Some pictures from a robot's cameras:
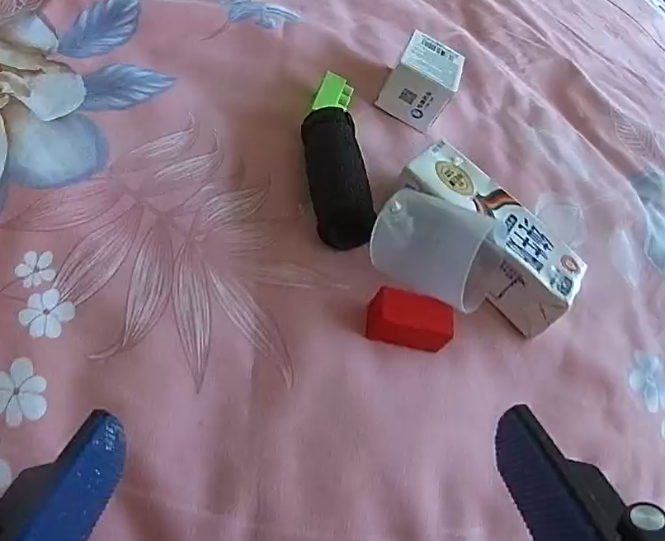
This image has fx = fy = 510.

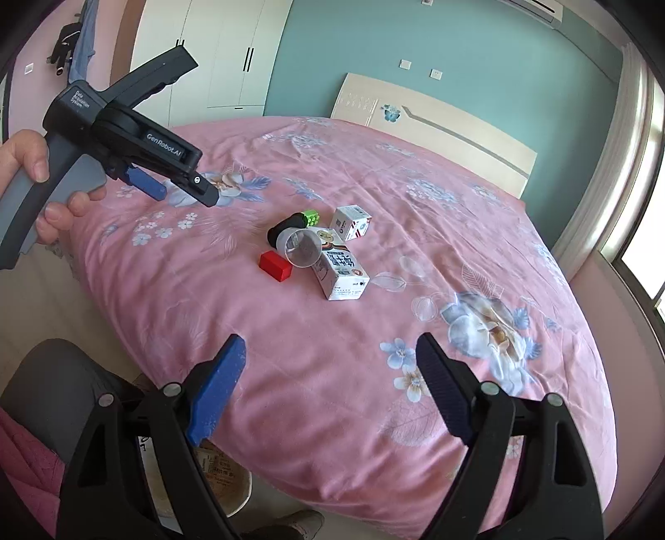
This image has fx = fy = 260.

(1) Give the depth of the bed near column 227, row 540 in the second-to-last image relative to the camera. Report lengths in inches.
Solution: 7.3 inches
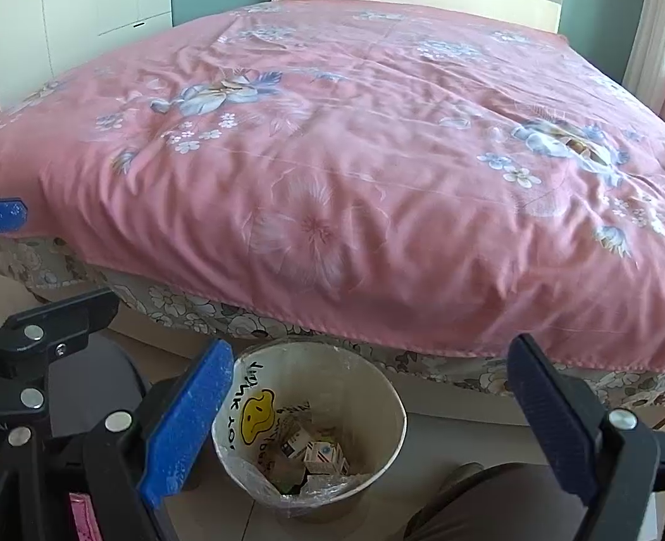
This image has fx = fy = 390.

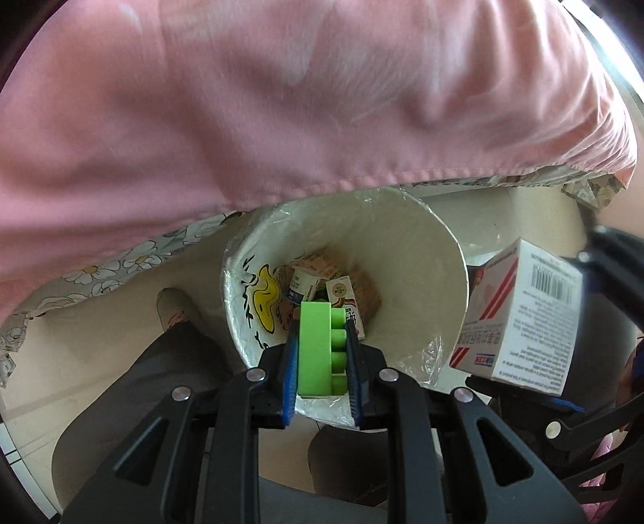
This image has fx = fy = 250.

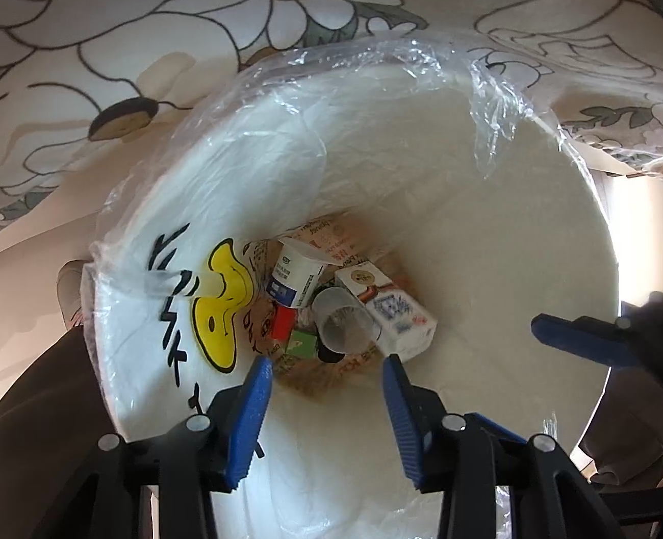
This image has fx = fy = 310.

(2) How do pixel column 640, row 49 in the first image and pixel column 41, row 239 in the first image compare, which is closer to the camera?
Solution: Pixel column 41, row 239 in the first image
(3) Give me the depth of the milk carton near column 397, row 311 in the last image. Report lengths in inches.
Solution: 11.4 inches
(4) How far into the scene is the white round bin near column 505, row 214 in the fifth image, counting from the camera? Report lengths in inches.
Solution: 6.8 inches
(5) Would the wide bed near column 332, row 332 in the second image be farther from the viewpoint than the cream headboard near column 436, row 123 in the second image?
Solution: No
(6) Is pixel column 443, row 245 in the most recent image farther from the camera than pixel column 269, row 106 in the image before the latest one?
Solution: Yes
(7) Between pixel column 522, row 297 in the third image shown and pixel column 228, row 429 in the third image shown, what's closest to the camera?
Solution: Pixel column 522, row 297 in the third image shown
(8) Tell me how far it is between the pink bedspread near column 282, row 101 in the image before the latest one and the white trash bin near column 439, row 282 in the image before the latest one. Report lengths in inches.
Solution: 10.9 inches
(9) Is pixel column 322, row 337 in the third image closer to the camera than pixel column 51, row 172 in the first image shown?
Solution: No
